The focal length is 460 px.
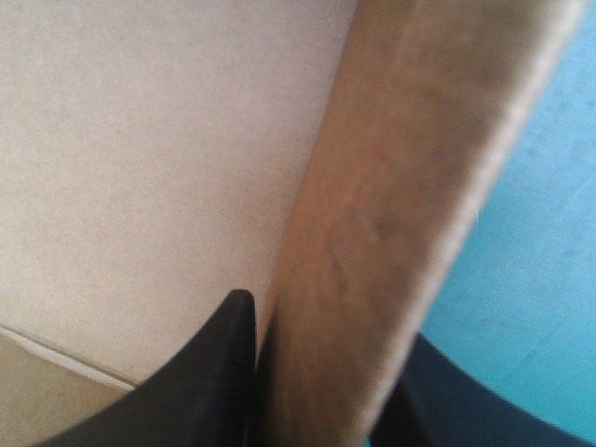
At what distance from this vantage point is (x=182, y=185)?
0.540 feet

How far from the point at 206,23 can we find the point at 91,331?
0.423 ft

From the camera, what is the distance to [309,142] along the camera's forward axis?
5.97 inches

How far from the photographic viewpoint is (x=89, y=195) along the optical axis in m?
0.173

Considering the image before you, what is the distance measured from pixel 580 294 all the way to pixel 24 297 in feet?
0.678

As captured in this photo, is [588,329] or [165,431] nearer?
[165,431]

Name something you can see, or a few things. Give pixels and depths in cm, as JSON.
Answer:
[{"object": "box floor", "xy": [157, 139], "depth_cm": 16.2}]

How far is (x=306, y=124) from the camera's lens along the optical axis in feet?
0.493

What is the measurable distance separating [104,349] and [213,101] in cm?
11.2

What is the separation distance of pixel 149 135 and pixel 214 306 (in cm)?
6.8

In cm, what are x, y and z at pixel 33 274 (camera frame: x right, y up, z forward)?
(-10.6, -2.9, 18.7)

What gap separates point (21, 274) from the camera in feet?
0.616

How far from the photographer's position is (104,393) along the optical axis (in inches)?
7.64

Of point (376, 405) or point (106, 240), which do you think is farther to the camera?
point (106, 240)

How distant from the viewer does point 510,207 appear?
14.6 centimetres

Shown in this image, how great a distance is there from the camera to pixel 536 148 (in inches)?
5.50

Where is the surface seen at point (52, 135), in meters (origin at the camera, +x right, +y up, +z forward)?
(-0.089, 0.024, 0.169)

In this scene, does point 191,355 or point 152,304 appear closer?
point 191,355
